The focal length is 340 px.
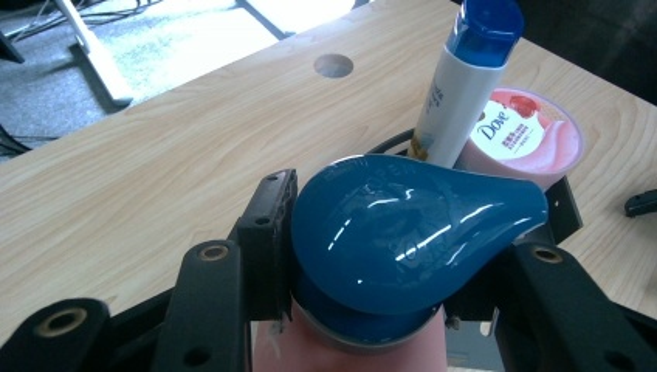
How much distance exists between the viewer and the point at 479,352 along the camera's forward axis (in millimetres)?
240

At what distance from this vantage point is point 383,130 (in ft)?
1.185

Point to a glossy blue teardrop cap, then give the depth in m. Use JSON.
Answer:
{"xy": [411, 225], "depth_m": 0.073}

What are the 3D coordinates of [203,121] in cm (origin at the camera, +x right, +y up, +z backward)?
(-13.5, 7.0, -36.4)

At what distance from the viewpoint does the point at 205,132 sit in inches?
13.93

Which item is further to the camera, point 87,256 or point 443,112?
point 87,256

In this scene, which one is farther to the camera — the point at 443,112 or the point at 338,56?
the point at 338,56

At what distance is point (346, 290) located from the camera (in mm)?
71

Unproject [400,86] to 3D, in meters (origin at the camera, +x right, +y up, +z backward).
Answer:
(0.086, 0.121, -0.403)

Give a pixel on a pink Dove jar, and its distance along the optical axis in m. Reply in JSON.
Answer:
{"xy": [527, 135], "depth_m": 0.263}

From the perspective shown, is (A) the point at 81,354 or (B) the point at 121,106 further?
(B) the point at 121,106

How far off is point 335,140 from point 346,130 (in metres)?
0.017

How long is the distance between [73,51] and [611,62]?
2046mm

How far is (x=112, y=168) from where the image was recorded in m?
0.325

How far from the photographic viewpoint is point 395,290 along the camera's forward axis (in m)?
0.069

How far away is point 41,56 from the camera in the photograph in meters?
1.412

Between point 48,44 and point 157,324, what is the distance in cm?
194.1

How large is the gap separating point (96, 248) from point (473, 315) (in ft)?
0.986

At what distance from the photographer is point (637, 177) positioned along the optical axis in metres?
0.334
